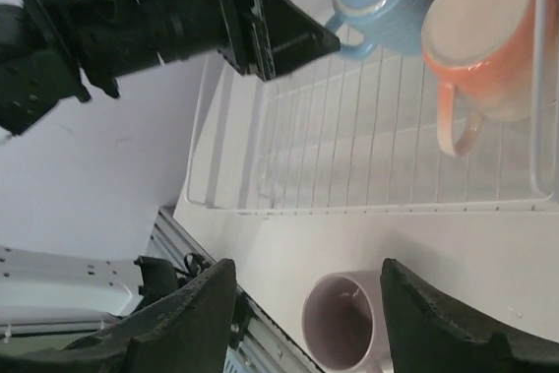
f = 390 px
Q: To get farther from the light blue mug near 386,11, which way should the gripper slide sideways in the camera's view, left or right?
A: left
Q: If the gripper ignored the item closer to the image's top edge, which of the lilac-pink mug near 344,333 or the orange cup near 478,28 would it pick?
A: the lilac-pink mug
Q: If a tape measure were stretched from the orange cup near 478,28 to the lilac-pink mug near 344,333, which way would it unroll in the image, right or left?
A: left
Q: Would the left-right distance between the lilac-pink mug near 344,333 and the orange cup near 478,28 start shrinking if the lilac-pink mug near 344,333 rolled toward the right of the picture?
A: yes
